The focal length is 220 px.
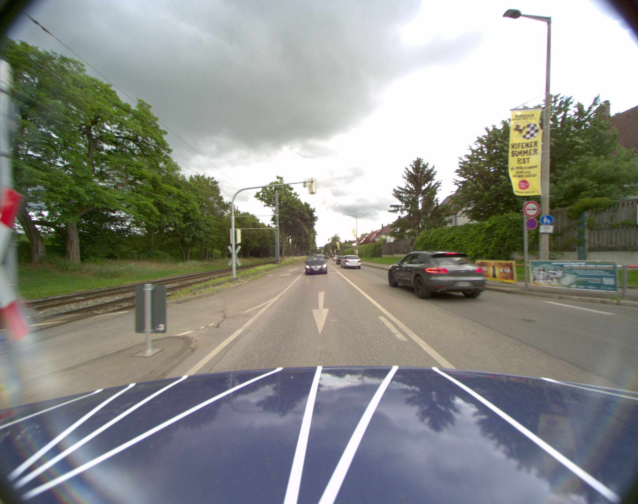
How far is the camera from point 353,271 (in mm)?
20808

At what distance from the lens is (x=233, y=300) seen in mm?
8769

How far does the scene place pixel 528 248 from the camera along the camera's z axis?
12.4 metres

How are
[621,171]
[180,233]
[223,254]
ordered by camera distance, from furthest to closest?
[223,254] → [180,233] → [621,171]

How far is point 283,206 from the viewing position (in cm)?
3970

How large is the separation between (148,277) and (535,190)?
25415mm

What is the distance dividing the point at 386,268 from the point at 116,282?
22400 mm

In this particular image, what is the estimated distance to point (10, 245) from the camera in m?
16.9

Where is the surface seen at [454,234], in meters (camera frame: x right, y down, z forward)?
(10.81, -1.64, 18.08)

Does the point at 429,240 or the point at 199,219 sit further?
the point at 199,219

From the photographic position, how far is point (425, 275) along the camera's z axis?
7.14m

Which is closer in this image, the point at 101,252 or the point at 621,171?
the point at 621,171

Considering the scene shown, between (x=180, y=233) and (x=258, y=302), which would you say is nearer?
(x=258, y=302)

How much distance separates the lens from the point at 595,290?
6.59m

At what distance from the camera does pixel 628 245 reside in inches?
355

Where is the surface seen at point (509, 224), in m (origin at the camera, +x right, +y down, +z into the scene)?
(11.15, -1.75, 13.22)

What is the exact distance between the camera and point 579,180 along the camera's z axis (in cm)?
1248

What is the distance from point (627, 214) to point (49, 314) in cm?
2254

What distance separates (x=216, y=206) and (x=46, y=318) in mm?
33362

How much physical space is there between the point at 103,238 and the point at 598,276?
29522 millimetres

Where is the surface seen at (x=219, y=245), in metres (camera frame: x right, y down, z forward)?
(-20.69, -1.82, 46.22)

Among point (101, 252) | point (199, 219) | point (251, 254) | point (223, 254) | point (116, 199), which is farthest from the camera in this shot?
point (251, 254)

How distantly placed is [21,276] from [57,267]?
6.58ft
